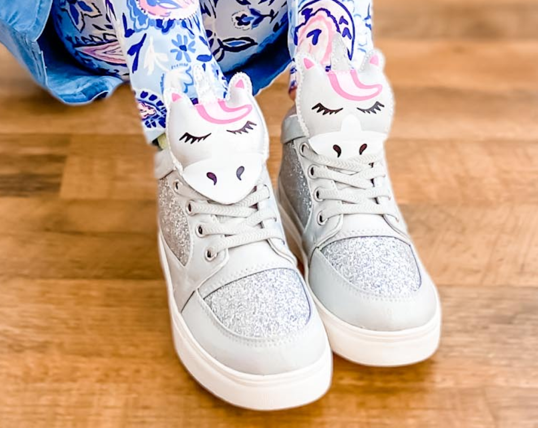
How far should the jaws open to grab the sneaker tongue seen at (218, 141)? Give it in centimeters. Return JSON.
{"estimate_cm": 5.5}
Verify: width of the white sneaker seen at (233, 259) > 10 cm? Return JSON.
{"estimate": false}
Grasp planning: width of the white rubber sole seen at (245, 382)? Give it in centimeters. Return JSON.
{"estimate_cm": 7.4}
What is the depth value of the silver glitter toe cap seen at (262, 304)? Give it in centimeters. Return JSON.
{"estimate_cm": 50.4}
